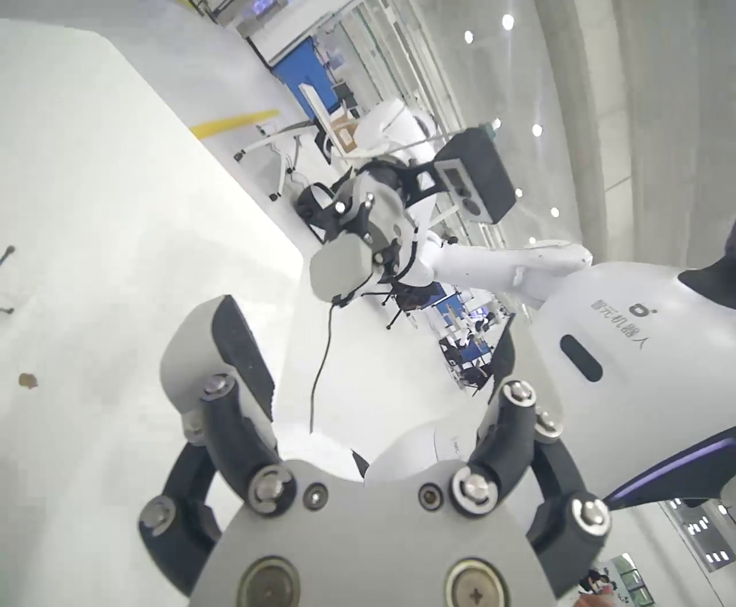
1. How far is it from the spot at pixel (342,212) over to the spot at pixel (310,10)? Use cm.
523.3 centimetres
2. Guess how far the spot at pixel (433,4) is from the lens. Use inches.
150.7 inches
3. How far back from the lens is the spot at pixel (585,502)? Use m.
0.063 metres
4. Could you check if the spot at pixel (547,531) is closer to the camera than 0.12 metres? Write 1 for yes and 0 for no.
1
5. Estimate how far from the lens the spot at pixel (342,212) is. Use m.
0.212 metres
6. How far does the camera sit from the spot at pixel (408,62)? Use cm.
450.7 centimetres
